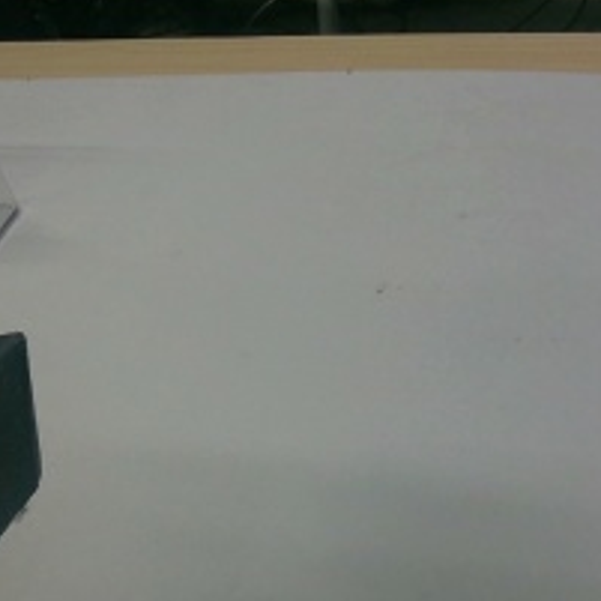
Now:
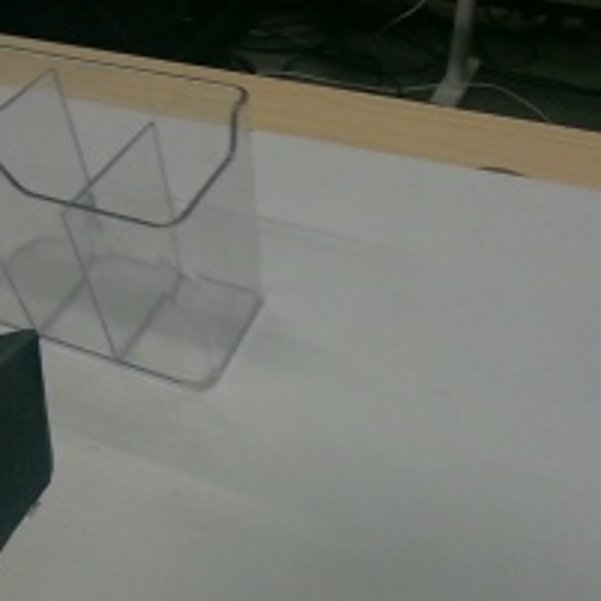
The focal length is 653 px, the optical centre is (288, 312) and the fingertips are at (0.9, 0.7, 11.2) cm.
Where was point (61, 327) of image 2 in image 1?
out of view
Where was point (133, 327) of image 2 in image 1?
out of view
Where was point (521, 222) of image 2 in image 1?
[268, 110]
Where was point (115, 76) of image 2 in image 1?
out of view
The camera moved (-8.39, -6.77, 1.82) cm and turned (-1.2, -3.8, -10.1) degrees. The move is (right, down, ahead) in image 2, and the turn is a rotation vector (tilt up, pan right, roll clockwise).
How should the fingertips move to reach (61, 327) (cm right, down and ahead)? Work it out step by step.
In image 1: out of view, so can't triangulate
Depth by eye: about 26.9 cm
Right of the camera = (x - centre x) * depth / focal length = (61 - 288) * 26.9 / 653 = -9.4 cm
Down from the camera = (y - centre y) * depth / focal length = (327 - 312) * 26.9 / 653 = 0.6 cm
From the fingertips = (right, down, depth) - fingertips = (-9.4, 0.6, 26.9) - (0.9, 0.7, 11.2) = (-10.3, -0.1, 15.7) cm
Between the fingers? no
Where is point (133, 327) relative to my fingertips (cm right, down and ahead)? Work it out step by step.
In image 1: out of view, so can't triangulate
Depth by eye: about 24.5 cm
Right of the camera = (x - centre x) * depth / focal length = (133 - 288) * 24.5 / 653 = -5.8 cm
Down from the camera = (y - centre y) * depth / focal length = (327 - 312) * 24.5 / 653 = 0.6 cm
From the fingertips = (right, down, depth) - fingertips = (-5.8, 0.6, 24.5) - (0.9, 0.7, 11.2) = (-6.7, -0.1, 13.3) cm
Between the fingers? no
